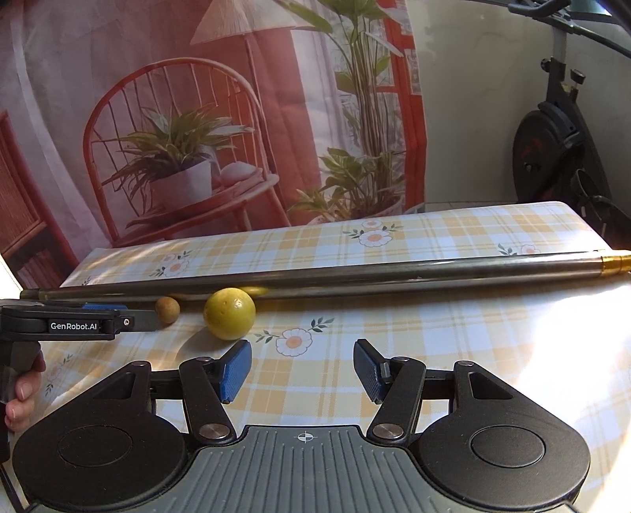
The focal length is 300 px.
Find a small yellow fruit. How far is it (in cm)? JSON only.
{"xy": [228, 310], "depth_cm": 24.4}
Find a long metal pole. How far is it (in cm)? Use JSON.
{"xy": [480, 271], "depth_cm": 22.6}
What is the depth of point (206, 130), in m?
0.548
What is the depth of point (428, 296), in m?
0.248
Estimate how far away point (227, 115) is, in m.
0.551
